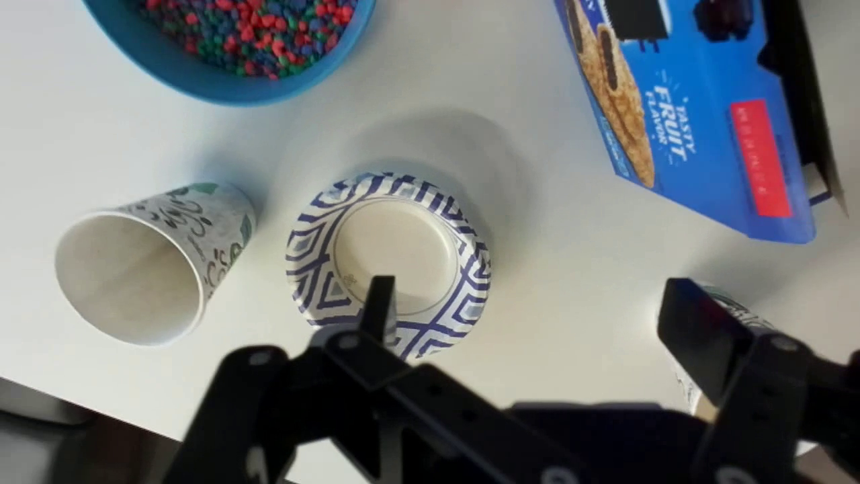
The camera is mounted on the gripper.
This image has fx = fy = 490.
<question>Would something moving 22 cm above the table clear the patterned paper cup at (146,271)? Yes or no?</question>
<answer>Yes</answer>
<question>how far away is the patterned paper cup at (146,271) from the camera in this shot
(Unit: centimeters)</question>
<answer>Around 34.3 cm</answer>
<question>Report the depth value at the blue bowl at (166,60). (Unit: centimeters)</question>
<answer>Around 29.7 cm</answer>
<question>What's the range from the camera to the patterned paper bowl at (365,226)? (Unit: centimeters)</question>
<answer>Around 38.6 cm</answer>
